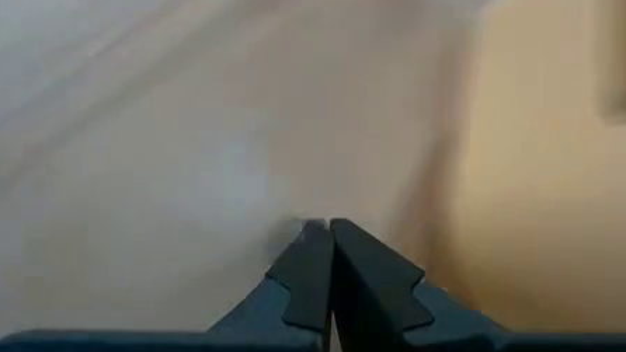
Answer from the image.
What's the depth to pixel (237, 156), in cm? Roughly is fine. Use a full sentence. Looking through the camera, pixel (237, 156) is about 11cm away.
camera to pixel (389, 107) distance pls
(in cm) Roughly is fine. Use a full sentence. Pixel (389, 107) has a depth from the camera of 14cm.
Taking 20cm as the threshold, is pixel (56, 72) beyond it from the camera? Nope.
